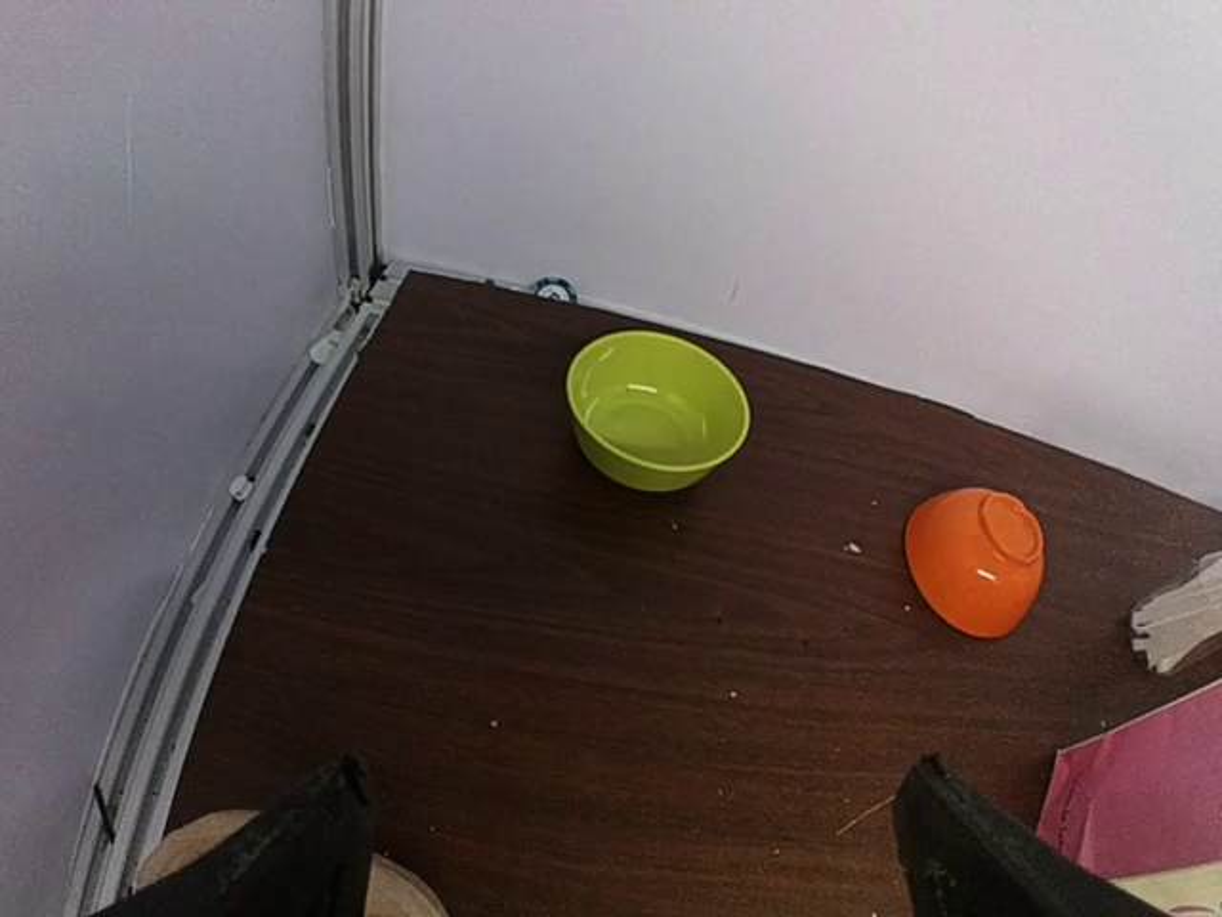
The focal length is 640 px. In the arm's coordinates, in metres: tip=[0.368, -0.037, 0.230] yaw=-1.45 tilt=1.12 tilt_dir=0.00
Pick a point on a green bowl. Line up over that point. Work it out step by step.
Green bowl: pixel (659, 405)
Going straight down, the gripper lands at: (533, 873)
Gap right in the picture ≈ 0.059 m
Gap up in the picture ≈ 0.290 m
Picture right, in the arm's axes = (cos(yaw), sin(yaw)) = (cos(-1.45), sin(-1.45)) = (0.121, -0.993)
Picture up, in the arm's axes = (-sin(yaw), cos(yaw)) = (0.993, 0.121)
Move = gap right * picture right + gap up * picture up = 0.059 * (0.121, -0.993) + 0.290 * (0.993, 0.121) = (0.295, -0.023) m
New position = tip + move = (0.368, -0.037) + (0.295, -0.023) = (0.663, -0.060) m
Distance to move = sqrt(0.295^2 + (-0.023)^2) = 0.296 m
Lined up to begin with (within 0.02 m)? 0.296 >= 0.02, so no
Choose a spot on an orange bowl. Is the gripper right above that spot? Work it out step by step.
Orange bowl: pixel (974, 543)
Going straight down, the gripper lands at: (533, 873)
Gap right in the picture ≈ 0.268 m
Gap up in the picture ≈ 0.188 m
Picture right, in the arm's axes = (cos(yaw), sin(yaw)) = (cos(-1.45), sin(-1.45)) = (0.121, -0.993)
Picture up, in the arm's axes = (-sin(yaw), cos(yaw)) = (0.993, 0.121)
Move = gap right * picture right + gap up * picture up = 0.268 * (0.121, -0.993) + 0.188 * (0.993, 0.121) = (0.219, -0.243) m
New position = tip + move = (0.368, -0.037) + (0.219, -0.243) = (0.587, -0.280) m
Distance to move = sqrt(0.219^2 + (-0.243)^2) = 0.327 m
Lined up (within 0.02 m)? 0.327 >= 0.02, so no
